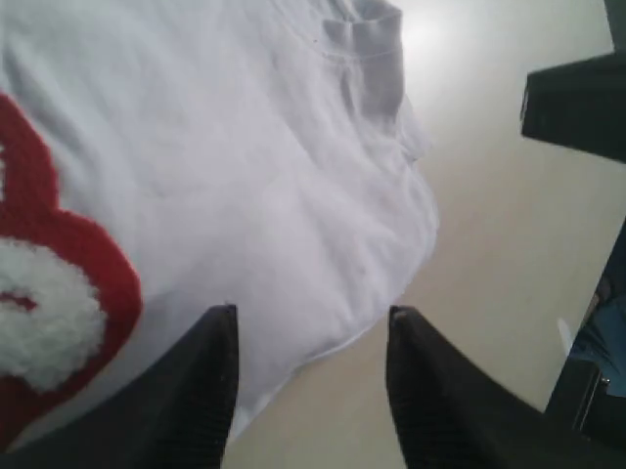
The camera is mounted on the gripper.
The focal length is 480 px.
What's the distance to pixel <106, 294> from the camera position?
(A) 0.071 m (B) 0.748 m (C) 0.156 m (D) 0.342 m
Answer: (C) 0.156 m
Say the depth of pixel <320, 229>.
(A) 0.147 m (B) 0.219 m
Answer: (B) 0.219 m
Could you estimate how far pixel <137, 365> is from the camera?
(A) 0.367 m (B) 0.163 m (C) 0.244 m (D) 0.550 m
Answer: (B) 0.163 m
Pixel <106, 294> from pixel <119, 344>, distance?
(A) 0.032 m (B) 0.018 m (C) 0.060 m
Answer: (B) 0.018 m
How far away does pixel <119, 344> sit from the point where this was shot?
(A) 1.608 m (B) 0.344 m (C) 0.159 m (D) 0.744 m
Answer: (C) 0.159 m
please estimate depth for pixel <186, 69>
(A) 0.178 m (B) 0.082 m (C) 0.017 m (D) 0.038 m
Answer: (A) 0.178 m
